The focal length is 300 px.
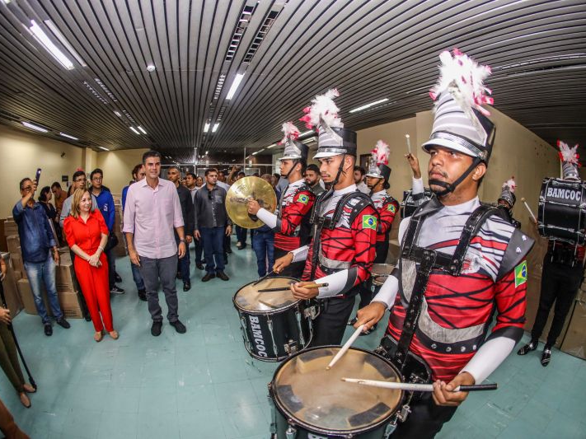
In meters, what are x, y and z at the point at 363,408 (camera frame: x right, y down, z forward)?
(0.28, 0.74, 1.16)

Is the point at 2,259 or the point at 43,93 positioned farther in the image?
the point at 43,93

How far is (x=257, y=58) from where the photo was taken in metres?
5.32

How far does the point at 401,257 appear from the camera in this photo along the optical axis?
1.47m

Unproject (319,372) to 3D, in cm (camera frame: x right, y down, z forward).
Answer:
(12, 70, 135)

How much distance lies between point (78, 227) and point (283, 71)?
4.54 m

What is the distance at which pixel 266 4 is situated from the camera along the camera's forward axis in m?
3.70

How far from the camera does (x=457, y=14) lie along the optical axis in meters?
3.65

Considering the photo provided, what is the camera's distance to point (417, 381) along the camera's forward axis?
1.26 m

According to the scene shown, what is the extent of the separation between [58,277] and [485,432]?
187 inches

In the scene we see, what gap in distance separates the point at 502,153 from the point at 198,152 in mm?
18118

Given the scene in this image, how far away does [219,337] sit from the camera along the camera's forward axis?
11.4ft

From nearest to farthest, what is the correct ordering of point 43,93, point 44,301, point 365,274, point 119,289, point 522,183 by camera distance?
point 365,274 < point 44,301 < point 119,289 < point 43,93 < point 522,183

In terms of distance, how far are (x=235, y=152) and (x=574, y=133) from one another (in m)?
17.6

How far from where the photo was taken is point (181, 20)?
402 centimetres

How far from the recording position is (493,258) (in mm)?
1180

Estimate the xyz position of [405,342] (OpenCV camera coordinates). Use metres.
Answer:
(0.52, 0.56, 1.35)

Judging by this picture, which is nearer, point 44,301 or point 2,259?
point 2,259

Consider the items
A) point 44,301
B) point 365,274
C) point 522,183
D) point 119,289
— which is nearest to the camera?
point 365,274

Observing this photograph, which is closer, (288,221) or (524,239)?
(524,239)

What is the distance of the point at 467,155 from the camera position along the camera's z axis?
4.09ft

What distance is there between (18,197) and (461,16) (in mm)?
14370

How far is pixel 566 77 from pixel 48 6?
7.86m
